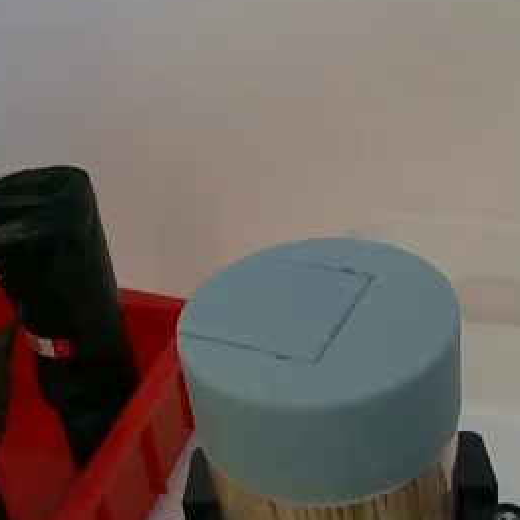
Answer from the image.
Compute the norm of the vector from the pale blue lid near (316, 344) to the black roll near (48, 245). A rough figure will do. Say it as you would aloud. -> Twenty-three centimetres
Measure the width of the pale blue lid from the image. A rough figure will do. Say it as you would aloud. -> Four centimetres
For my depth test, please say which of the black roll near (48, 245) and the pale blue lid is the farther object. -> The black roll
